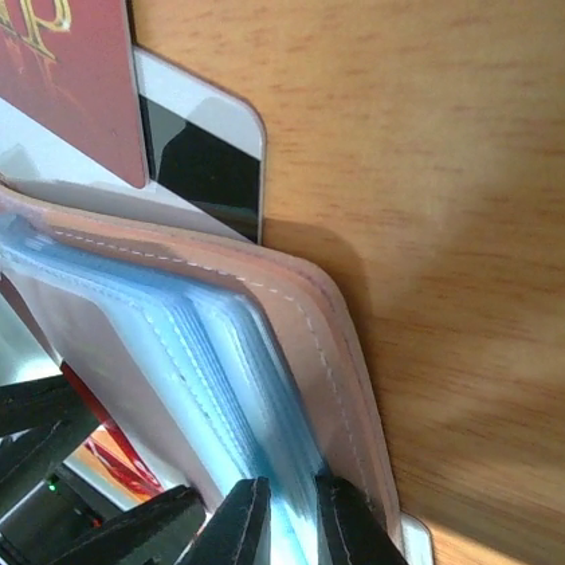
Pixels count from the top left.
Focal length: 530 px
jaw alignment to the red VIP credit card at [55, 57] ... Left by 0.030 metres, then up by 0.073 metres.
